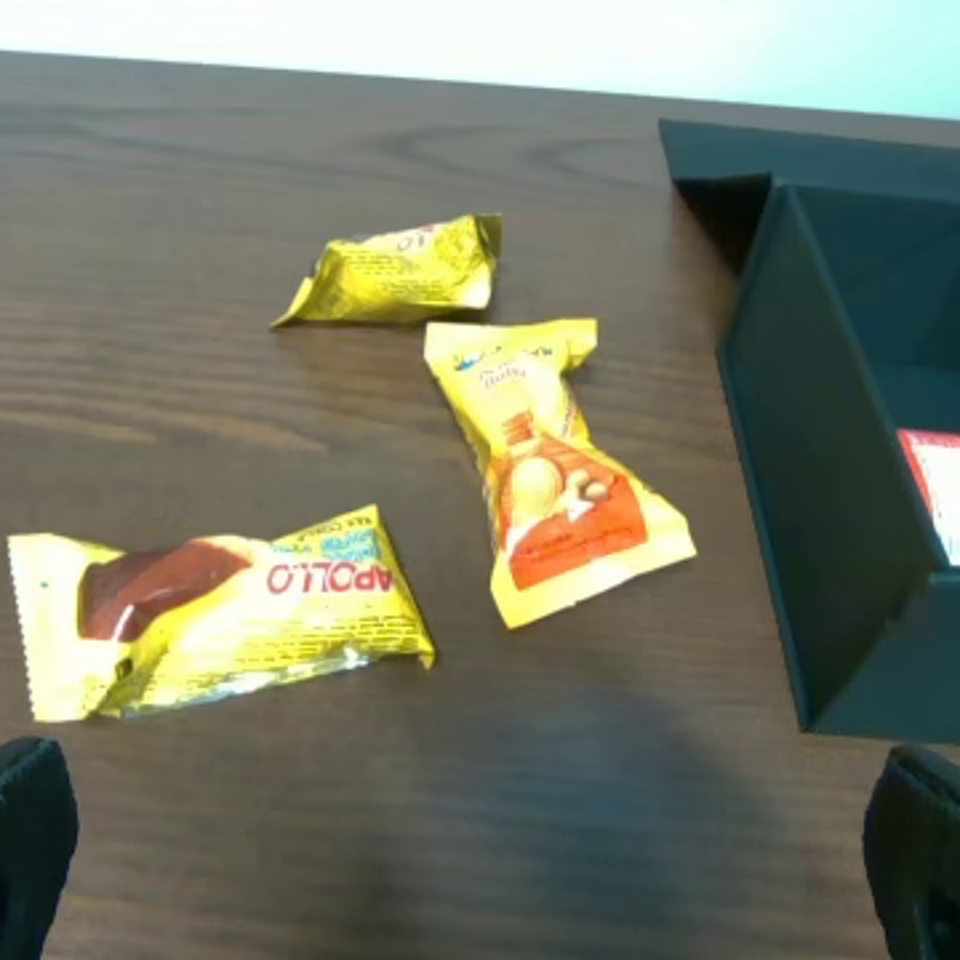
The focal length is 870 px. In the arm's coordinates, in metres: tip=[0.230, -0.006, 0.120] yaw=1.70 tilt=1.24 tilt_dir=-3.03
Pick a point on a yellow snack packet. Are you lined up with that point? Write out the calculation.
Yellow snack packet: pixel (414, 276)
Going straight down, the gripper lands: below the picture
Error right in the picture ≈ -0.015 m
Error up in the picture ≈ 0.270 m
Picture right, in the arm's axes = (cos(yaw), sin(yaw)) = (cos(1.70), sin(1.70)) = (-0.129, 0.992)
Picture up, in the arm's axes = (-sin(yaw), cos(yaw)) = (-0.992, -0.129)
Move = error right × picture right + error up × picture up = -0.015 × (-0.129, 0.992) + 0.270 × (-0.992, -0.129) = (-0.266, -0.050) m
New position = tip + move = (0.230, -0.006) + (-0.266, -0.050) = (-0.036, -0.056) m
Distance to move = √((-0.266)² + (-0.050)²) = 0.271 m
Lined up (within 0.02 m)? 0.271 ≥ 0.02, so no
